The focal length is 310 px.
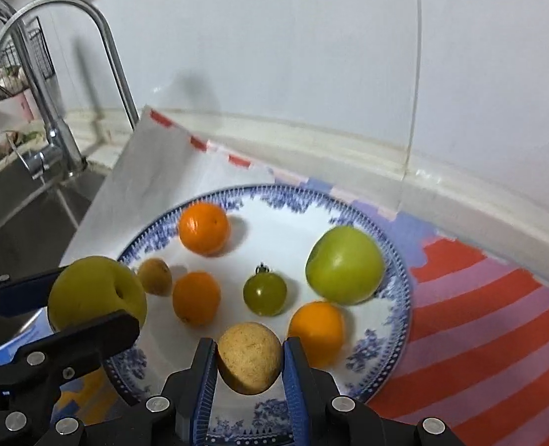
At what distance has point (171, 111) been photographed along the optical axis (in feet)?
1.191

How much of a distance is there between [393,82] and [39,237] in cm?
44.7

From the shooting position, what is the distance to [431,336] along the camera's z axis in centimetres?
17.0

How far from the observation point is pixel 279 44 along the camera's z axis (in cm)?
23.2

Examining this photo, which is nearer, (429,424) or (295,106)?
(429,424)

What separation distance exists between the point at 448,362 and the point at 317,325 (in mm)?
92

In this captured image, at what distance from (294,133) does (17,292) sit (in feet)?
0.835

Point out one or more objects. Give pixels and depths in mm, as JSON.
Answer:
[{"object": "green apple", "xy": [344, 265], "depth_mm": 169}, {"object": "small tan fruit", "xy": [250, 358], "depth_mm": 103}, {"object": "striped mat", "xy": [494, 320], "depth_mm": 170}, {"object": "small green tomato", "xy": [265, 293], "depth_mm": 179}]

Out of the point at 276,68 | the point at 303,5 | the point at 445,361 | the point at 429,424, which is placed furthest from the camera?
the point at 276,68

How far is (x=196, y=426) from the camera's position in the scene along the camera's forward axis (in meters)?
0.066

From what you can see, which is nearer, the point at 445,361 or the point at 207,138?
the point at 445,361

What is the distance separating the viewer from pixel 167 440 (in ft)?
0.197

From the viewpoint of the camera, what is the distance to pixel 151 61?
0.324m

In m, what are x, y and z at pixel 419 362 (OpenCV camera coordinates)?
(0.090, 0.081, 0.158)

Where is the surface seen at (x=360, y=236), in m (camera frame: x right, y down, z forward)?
(0.051, 0.007, 0.177)

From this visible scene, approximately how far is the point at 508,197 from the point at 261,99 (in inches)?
9.26

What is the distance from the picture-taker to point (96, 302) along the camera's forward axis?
11.5cm

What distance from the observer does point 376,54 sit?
0.640 feet
